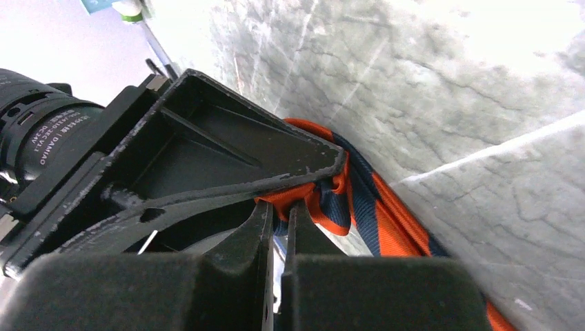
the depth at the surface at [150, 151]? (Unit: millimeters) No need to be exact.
127
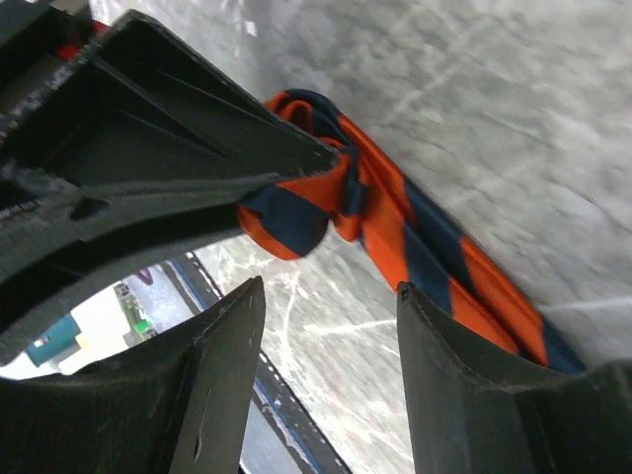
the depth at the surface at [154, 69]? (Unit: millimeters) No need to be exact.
143
